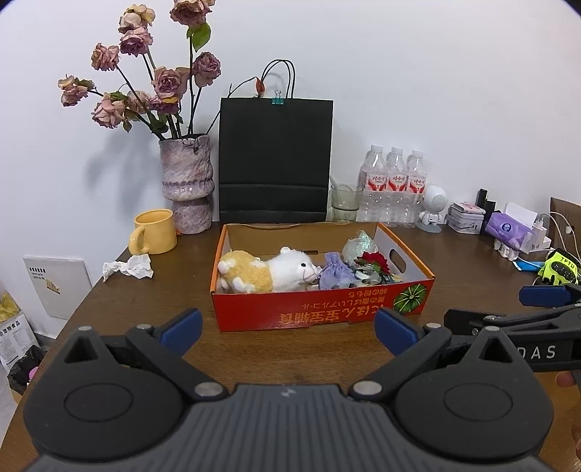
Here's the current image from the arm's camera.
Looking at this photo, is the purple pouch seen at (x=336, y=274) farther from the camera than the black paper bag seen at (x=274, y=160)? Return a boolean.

False

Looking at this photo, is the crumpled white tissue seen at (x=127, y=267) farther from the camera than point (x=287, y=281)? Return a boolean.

True

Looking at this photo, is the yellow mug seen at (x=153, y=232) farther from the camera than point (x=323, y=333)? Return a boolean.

True

